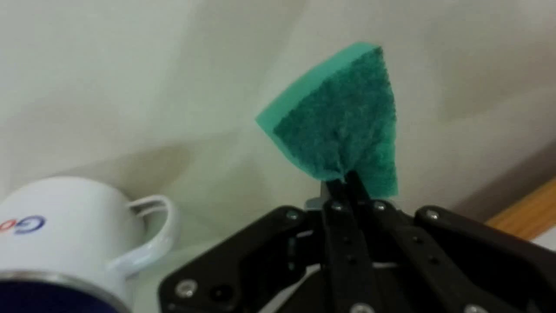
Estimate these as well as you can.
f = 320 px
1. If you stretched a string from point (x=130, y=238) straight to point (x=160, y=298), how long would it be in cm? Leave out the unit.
13.0
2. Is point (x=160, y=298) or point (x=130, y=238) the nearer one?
point (x=160, y=298)
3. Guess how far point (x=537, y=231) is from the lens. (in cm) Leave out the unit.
19.6
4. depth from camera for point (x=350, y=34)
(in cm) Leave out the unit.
20.3
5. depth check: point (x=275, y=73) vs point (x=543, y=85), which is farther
point (x=543, y=85)
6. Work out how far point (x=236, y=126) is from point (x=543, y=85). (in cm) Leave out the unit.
25.7
